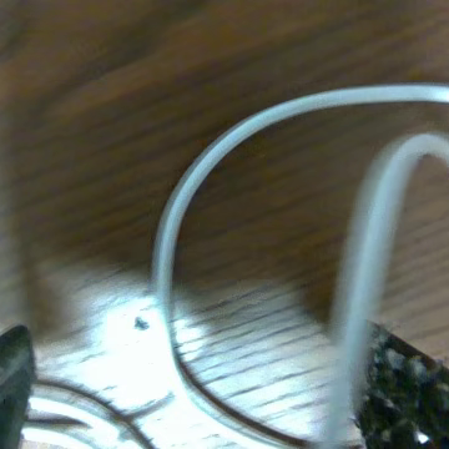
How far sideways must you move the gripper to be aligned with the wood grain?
Left 39 mm
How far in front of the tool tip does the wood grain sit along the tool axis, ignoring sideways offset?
About 18 mm
